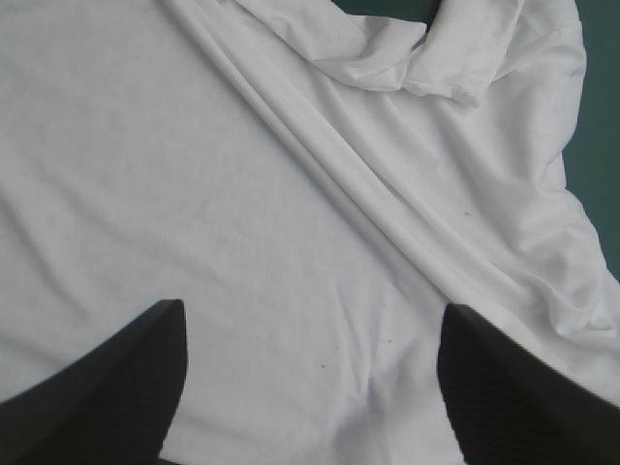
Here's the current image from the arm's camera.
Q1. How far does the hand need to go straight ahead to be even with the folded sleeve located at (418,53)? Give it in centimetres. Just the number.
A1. 29.1

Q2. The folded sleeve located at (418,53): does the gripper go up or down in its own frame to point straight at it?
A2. up

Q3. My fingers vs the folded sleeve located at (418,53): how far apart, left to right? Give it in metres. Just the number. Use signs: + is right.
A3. 0.083

